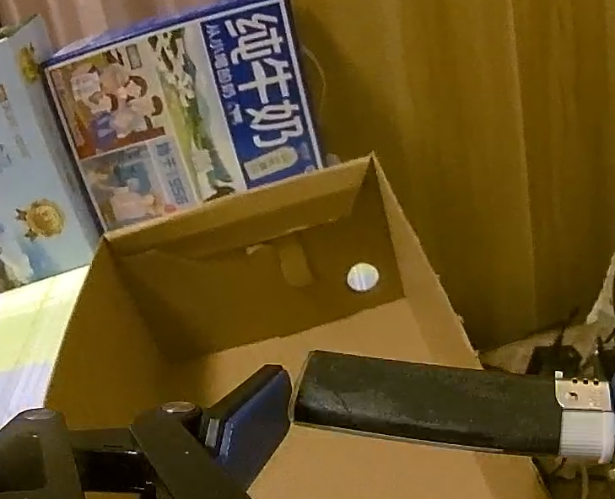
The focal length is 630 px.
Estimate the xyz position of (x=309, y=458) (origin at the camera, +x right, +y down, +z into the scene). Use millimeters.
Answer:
(-3, 135, 397)

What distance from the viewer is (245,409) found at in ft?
0.377

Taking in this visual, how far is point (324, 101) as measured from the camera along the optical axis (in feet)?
2.496

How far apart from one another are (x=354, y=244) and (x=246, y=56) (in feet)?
0.867

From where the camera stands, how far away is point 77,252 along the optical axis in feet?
2.265

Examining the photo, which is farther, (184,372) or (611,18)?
(611,18)

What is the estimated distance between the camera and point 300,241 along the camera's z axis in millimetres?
465

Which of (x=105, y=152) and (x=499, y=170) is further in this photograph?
(x=499, y=170)

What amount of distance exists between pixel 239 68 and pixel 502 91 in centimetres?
36.1

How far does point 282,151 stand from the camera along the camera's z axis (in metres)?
0.679

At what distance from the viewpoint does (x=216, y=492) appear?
2.93 inches

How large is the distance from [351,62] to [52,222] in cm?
39.6

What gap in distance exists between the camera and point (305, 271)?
0.477 metres

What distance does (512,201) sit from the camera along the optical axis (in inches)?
34.17

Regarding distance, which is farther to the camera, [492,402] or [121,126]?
[121,126]

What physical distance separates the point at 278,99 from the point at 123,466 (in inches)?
23.22

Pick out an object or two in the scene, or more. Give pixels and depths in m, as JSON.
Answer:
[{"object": "white cap", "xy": [587, 434], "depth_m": 0.122}]

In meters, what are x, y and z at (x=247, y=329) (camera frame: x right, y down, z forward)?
(-0.049, 0.063, 0.499)
